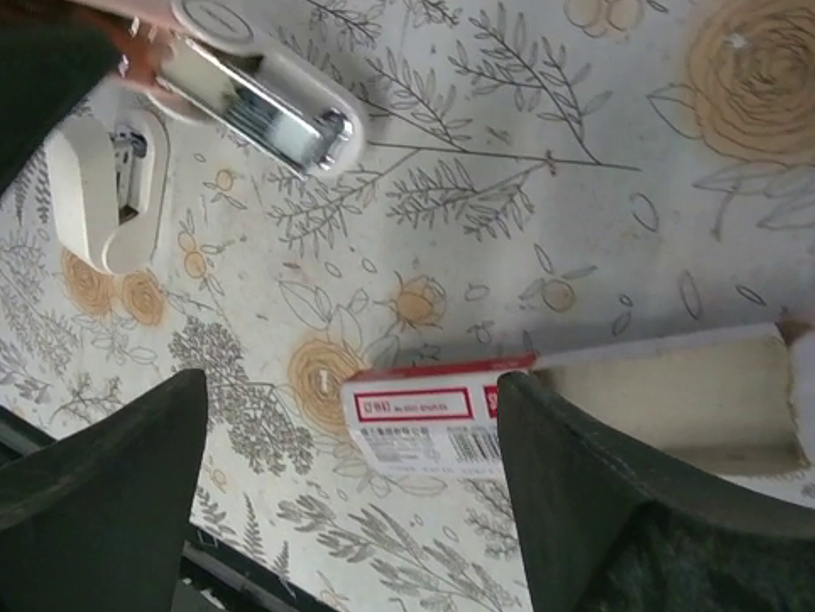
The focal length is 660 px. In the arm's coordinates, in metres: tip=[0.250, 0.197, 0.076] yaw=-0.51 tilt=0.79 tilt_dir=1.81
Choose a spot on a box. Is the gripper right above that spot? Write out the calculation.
Box: at (738, 401)
Going straight down, the gripper lands at: (485, 301)
Offset right in the image ≈ 0.072 m
Offset up in the image ≈ -0.014 m
Image right, in the arm's axes = (cos(yaw), sin(yaw)) = (cos(-0.51), sin(-0.51)) = (0.873, -0.488)
Image up, in the arm's axes = (-sin(yaw), cos(yaw)) = (0.488, 0.873)
Move = offset right × image right + offset up × image up = 0.072 × (0.873, -0.488) + (-0.014) × (0.488, 0.873) = (0.056, -0.047) m
New position = tip + move = (0.250, 0.197) + (0.056, -0.047) = (0.306, 0.150) m
Length of the move = √(0.056² + (-0.047)²) = 0.073 m
Lined up (within 0.02 m)? 0.073 ≥ 0.02, so no
